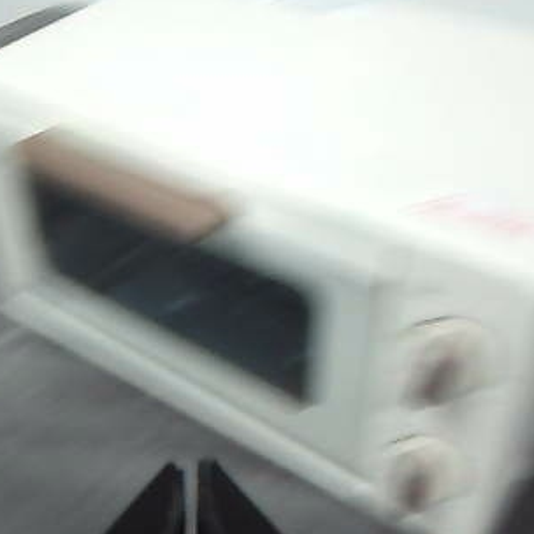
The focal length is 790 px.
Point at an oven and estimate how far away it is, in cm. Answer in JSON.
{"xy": [313, 230], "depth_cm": 35.3}
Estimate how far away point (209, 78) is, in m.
0.445
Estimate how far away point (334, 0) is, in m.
0.513
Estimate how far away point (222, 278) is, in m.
0.423
